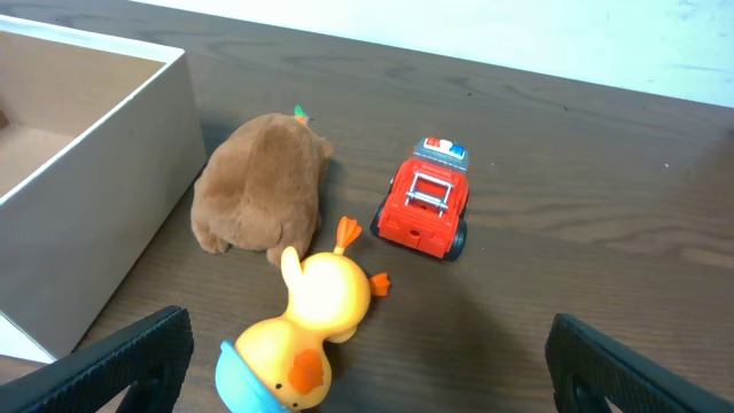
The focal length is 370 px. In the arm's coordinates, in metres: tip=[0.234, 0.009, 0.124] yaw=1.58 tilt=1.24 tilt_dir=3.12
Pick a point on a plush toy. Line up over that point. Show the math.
Plush toy: pixel (256, 188)
Where the gripper would land: below the image
Gap right in the image ≈ -0.062 m
Gap up in the image ≈ 0.130 m
Image right, in the arm's axes = (cos(yaw), sin(yaw)) = (cos(1.58), sin(1.58)) = (-0.009, 1.000)
Image up, in the arm's axes = (-sin(yaw), cos(yaw)) = (-1.000, -0.009)
Move = gap right · image right + gap up · image up = -0.062 · (-0.009, 1.000) + 0.130 · (-1.000, -0.009) = (-0.129, -0.063) m
Target = tip + move = (0.234, 0.009) + (-0.129, -0.063) = (0.105, -0.054) m
Length of the move = √((-0.129)² + (-0.063)²) = 0.144 m
Lined up before moving (within 0.02 m)? 0.144 ≥ 0.02, so no
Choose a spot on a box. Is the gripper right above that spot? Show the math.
Box: pixel (103, 156)
Where the gripper would land: below the image
Gap right in the image ≈ -0.141 m
Gap up in the image ≈ 0.121 m
Image right, in the arm's axes = (cos(yaw), sin(yaw)) = (cos(1.58), sin(1.58)) = (-0.009, 1.000)
Image up, in the arm's axes = (-sin(yaw), cos(yaw)) = (-1.000, -0.009)
Move = gap right · image right + gap up · image up = -0.141 · (-0.009, 1.000) + 0.121 · (-1.000, -0.009) = (-0.120, -0.142) m
Target = tip + move = (0.234, 0.009) + (-0.120, -0.142) = (0.114, -0.133) m
Length of the move = √((-0.120)² + (-0.142)²) = 0.186 m
Lined up (within 0.02 m)? 0.186 ≥ 0.02, so no
